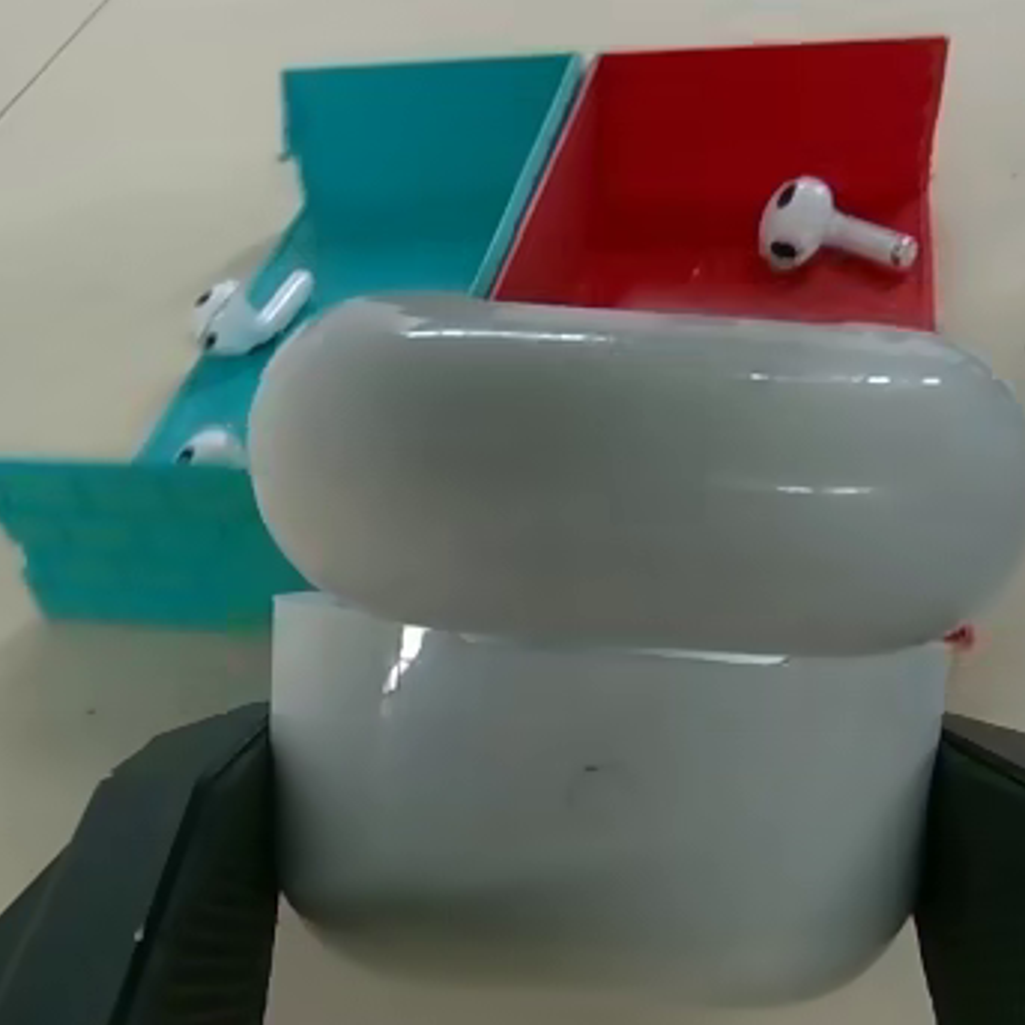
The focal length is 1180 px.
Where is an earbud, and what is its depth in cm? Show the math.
Location: (231, 324)
Endpoints: (192, 322), (299, 308)
Span in pixels = sqrt((299 - 192)^2 + (322 - 308)^2) = 108 px
Actual span ≈ 3.3 cm
Depth = focal length * actual span / span in pixels = 1180 * 3.3 / 108 = 36.1 cm
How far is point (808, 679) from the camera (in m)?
0.082
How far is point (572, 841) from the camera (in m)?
0.083
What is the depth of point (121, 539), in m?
0.247
